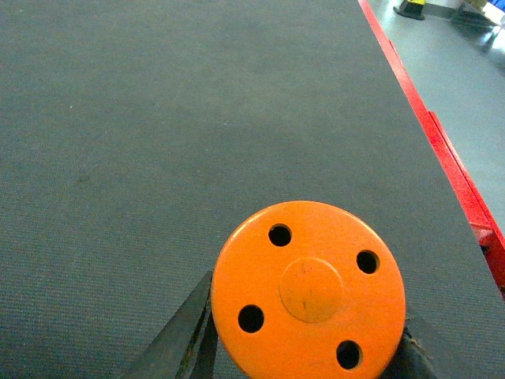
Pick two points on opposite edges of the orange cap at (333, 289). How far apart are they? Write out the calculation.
True span ≈ 4.4 cm
Edges: (211, 290), (403, 289)
Span in the image = √((403 − 211)² + (290 − 289)²) = 192 px
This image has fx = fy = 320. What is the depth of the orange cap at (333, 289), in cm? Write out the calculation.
Distance = focal length × true span ÷ span in the image = 320 × 4.4 ÷ 192 = 7.3 cm
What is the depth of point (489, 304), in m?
0.267
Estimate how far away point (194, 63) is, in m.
0.457
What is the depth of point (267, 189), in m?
0.310
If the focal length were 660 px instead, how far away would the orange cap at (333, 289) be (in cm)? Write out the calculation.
Distance = focal length × true span ÷ span in the image = 660 × 4.4 ÷ 192 = 15.1 cm
